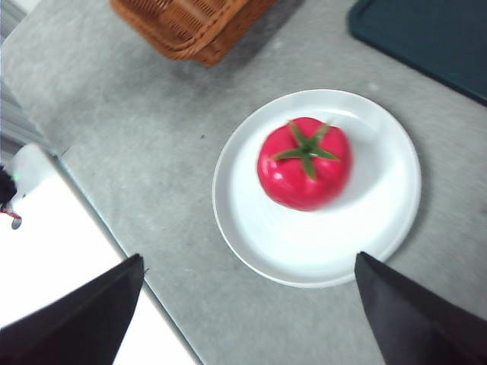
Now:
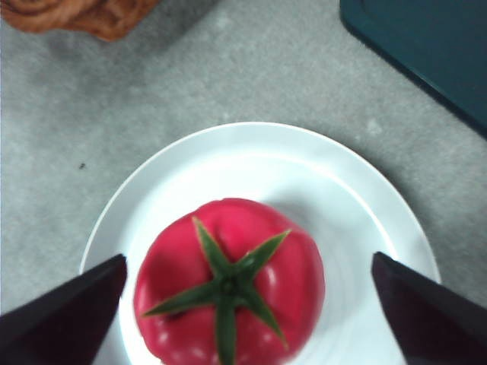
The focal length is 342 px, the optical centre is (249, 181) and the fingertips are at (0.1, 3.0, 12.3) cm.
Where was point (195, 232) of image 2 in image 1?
[288, 127]
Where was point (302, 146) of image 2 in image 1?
[333, 100]
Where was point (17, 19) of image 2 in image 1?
[172, 53]
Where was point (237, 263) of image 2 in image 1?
[307, 137]
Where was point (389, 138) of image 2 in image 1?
[382, 91]
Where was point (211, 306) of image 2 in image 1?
[299, 158]
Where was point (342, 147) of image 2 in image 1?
[357, 96]
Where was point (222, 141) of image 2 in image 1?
[287, 104]
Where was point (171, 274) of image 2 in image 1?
[278, 146]
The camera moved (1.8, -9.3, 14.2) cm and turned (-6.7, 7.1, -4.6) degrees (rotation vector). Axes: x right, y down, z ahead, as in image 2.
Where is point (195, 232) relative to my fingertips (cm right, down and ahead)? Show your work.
Match in image 1: (288, 127)
Lens distortion: small
Without the rotation = (288, 127) rotated by (6.7, -7.1, 4.6) degrees = (252, 87)
Parallax in y = 87 - 232 = -145 px
Pixels from centre = 87 - 181 = -94 px
Depth = (focal length * move down - pixels from centre * move ahead) / parallax = (342 * (-9.3) - (-94) * 14.2) / (-145) = (-3180.6 - (-1334.8)) / (-145) = -1845.8 / (-145) = 12.7 cm
Right of the camera = (x - centre x) * depth / focal length = (195 - 249) * 12.7 / 342 = -2.0 cm
Down from the camera = (y - centre y) * depth / focal length = (232 - 181) * 12.7 / 342 = 1.9 cm
Offset = (right, down, depth) - fingertips = (-2.0, 1.9, 12.7) - (0.1, 3.0, 12.3) = (-2.1, -1.1, 0.4) cm
Between the fingers? maybe
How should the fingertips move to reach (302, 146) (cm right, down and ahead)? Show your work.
Match in image 1: (333, 100)
Lens distortion: small
Without the rotation = (333, 100) rotated by (6.7, -7.1, 4.6) degrees = (299, 64)
Parallax in y = 64 - 146 = -82 px
Pixels from centre = 64 - 181 = -117 px
Depth = (focal length * move down - pixels from centre * move ahead) / parallax = (342 * (-9.3) - (-117) * 14.2) / (-82) = (-3180.6 - (-1661.4)) / (-82) = -1519.2 / (-82) = 18.5 cm
Right of the camera = (x - centre x) * depth / focal length = (302 - 249) * 18.5 / 342 = 2.9 cm
Down from the camera = (y - centre y) * depth / focal length = (146 - 181) * 18.5 / 342 = -1.9 cm
Offset = (right, down, depth) - fingertips = (2.9, -1.9, 18.5) - (0.1, 3.0, 12.3) = (2.8, -4.9, 6.2) cm
Between the fingers? no
